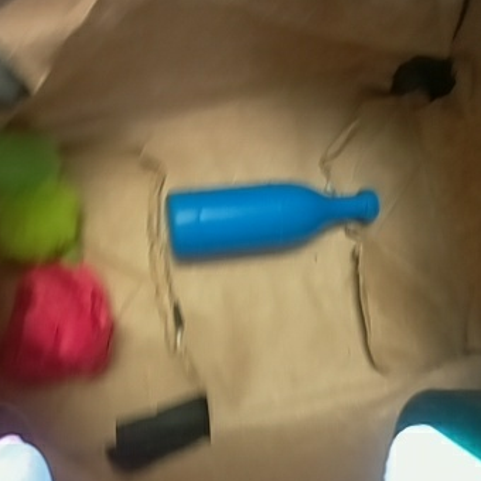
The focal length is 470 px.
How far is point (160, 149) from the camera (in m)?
0.256
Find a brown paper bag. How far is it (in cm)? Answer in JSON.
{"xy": [203, 54], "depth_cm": 23.3}
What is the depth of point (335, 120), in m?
0.261
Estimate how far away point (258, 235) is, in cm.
23.2
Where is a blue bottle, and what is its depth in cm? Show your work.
Pixel: (244, 219)
Edges: (169, 226), (379, 209)
Size in pixels = √((379 - 169)² + (226 - 209)²) = 211 px
Physical size ≈ 11.0 cm
Distance from the camera = focal length · physical size / size in pixels = 470 · 11.0 / 211 = 24.5 cm
